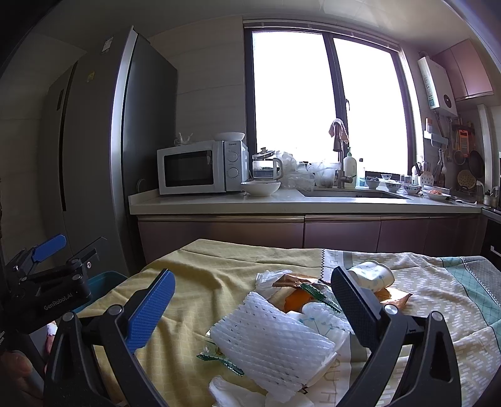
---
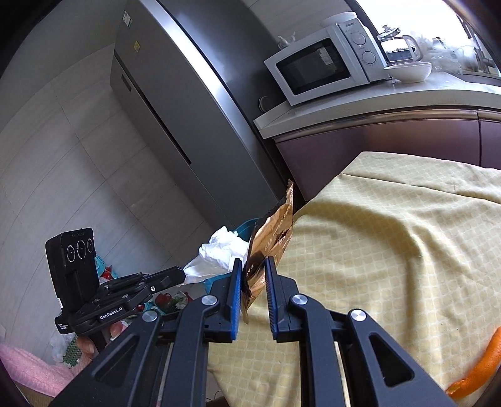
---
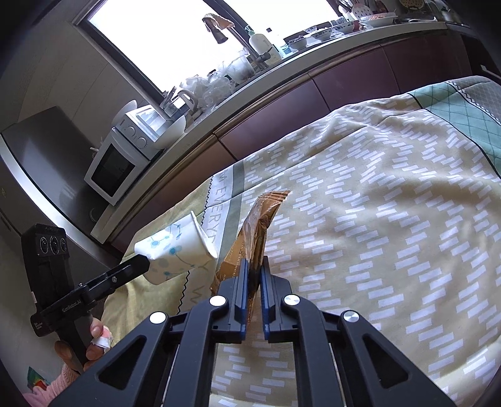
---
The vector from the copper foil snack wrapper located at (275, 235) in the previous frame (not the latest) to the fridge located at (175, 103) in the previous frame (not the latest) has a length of 854 millimetres.
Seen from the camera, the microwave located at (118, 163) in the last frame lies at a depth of 703 millimetres.
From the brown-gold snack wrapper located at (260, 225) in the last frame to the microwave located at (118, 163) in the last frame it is 887 millimetres.
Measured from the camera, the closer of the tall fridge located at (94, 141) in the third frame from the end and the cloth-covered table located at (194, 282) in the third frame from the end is the cloth-covered table.
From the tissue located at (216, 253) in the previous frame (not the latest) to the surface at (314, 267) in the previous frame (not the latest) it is 116 millimetres.
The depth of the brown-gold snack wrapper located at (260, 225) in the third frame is 115 millimetres.
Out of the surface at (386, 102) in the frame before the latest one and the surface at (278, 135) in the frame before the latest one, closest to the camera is the surface at (386, 102) in the frame before the latest one.
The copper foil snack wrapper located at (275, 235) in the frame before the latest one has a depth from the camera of 128 millimetres.
